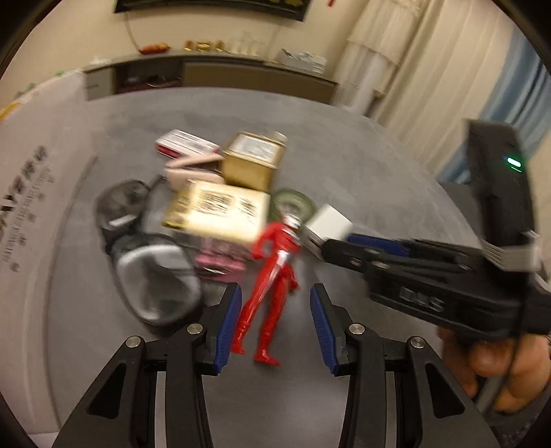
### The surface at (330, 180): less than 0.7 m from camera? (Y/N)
Y

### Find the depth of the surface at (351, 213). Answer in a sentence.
The surface at (351, 213) lies at roughly 0.237 m from the camera.

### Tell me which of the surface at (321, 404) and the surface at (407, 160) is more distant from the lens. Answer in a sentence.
Of the surface at (321, 404) and the surface at (407, 160), the more remote from the camera is the surface at (407, 160).

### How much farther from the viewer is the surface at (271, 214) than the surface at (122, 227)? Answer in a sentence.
The surface at (271, 214) is farther from the camera than the surface at (122, 227) by 0.066 m.

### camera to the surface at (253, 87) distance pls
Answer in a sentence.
Seen from the camera, the surface at (253, 87) lies at a depth of 1.201 m.

